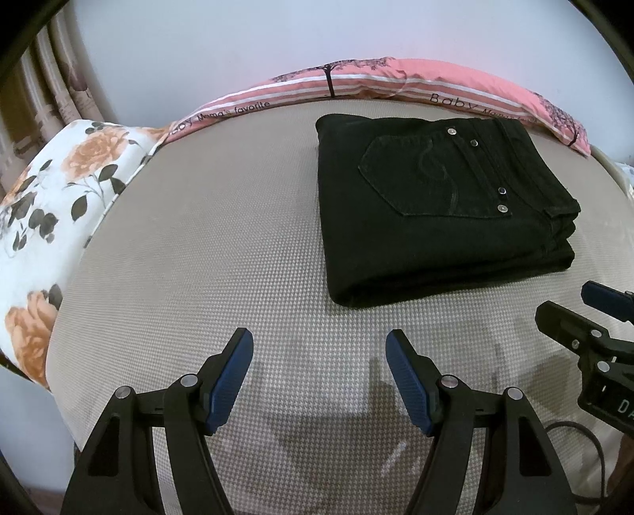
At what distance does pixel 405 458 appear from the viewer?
10.8 cm

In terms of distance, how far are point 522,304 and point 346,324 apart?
0.148m

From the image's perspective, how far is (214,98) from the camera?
0.543 metres

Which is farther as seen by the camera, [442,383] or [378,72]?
[378,72]

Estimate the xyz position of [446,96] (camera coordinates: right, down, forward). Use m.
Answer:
(0.234, -0.312, 0.319)

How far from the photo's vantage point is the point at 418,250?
0.158m

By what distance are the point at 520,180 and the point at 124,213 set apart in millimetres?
541

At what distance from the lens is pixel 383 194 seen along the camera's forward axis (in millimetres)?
186

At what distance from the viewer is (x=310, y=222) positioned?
220 mm

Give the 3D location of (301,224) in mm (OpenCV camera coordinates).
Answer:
(-16, -39, 220)

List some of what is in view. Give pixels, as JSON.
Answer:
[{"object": "floral pillow", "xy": [51, 197]}]

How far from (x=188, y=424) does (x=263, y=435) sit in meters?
0.098

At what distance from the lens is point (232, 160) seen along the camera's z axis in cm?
31.1

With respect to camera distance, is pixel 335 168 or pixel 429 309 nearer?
pixel 429 309

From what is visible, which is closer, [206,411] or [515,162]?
[206,411]

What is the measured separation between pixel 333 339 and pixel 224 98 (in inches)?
19.87

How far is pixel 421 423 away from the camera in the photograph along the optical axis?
65 millimetres

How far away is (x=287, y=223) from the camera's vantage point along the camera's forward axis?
22.4 centimetres
